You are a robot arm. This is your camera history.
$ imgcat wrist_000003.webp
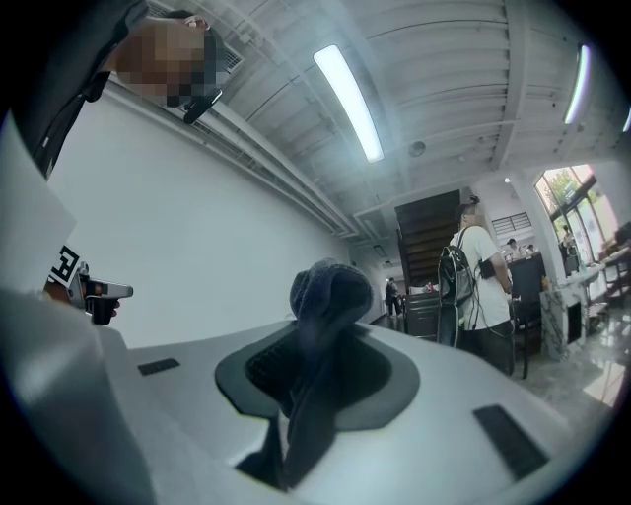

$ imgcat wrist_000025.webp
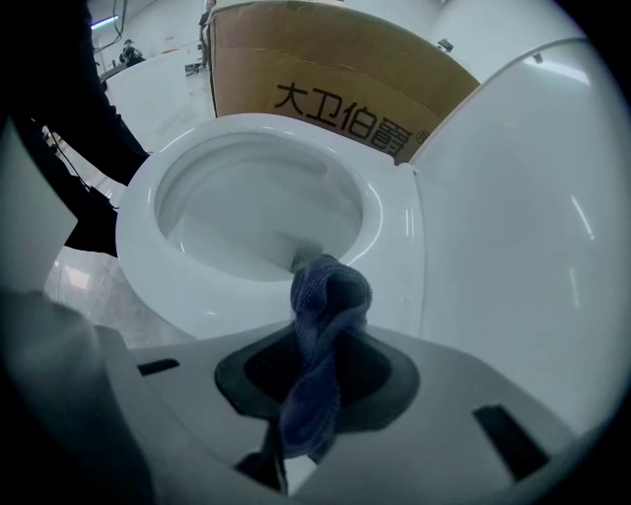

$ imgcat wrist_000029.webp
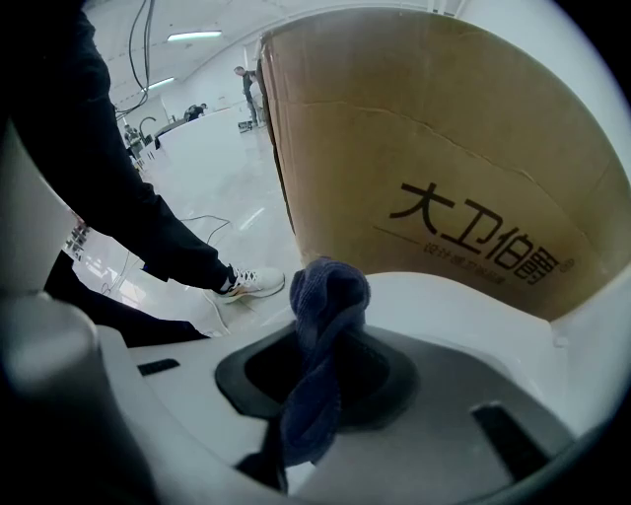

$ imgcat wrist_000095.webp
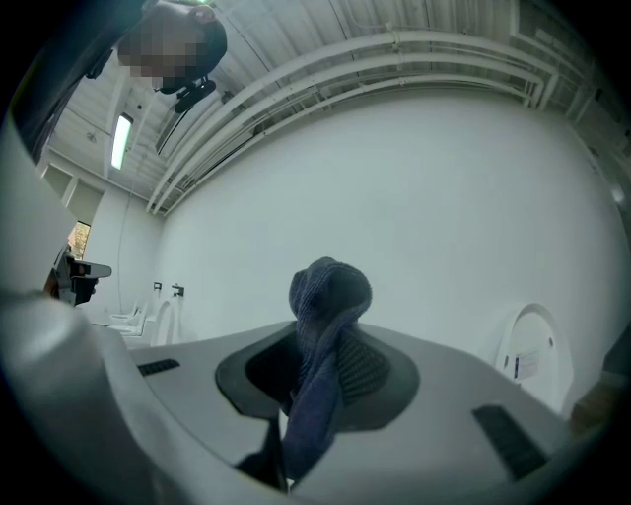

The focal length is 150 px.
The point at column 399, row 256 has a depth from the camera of 1.7 ft.
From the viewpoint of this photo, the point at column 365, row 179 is 2.2 ft away.
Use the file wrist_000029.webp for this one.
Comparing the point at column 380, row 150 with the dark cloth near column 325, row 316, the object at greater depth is the point at column 380, row 150.
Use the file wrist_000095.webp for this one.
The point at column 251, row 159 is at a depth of 4.1 ft.
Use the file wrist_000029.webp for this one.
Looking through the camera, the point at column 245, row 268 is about 2.0 ft away.
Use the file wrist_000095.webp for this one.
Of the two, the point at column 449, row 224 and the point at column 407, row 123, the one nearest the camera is the point at column 449, row 224.
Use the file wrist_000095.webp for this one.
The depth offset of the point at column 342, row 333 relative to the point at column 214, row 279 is -2.8 ft.
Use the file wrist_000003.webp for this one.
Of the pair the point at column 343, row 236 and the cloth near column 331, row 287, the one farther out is the point at column 343, row 236.
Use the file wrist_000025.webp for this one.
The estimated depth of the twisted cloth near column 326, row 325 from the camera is 0.3 ft.
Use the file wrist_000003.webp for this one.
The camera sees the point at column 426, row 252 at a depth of 9.6 ft.
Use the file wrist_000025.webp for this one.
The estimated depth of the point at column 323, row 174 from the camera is 1.0 ft.
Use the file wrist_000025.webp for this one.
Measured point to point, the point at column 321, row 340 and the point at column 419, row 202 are 0.7 ft apart.
